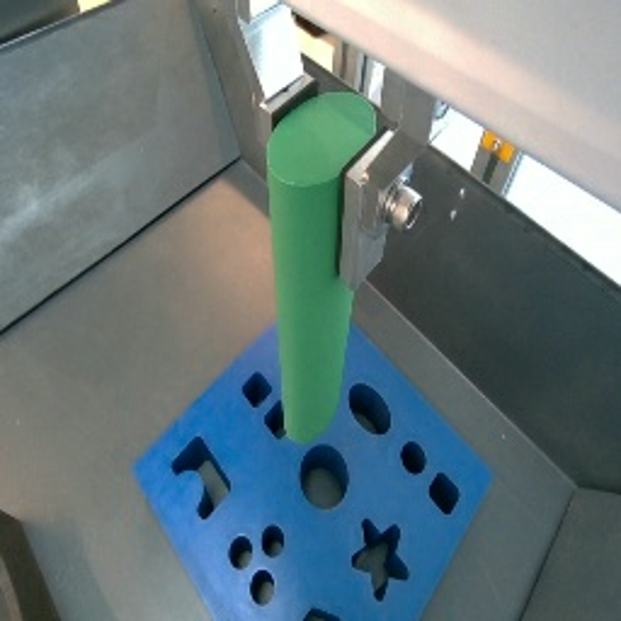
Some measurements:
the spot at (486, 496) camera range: 37.3 cm
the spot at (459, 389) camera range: 42.5 cm
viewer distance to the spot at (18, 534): 32.9 cm
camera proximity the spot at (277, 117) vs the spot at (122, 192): The spot at (277, 117)
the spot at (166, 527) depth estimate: 30.4 cm
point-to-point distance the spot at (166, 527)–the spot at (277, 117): 27.7 cm
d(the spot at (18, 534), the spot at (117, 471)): 8.4 cm
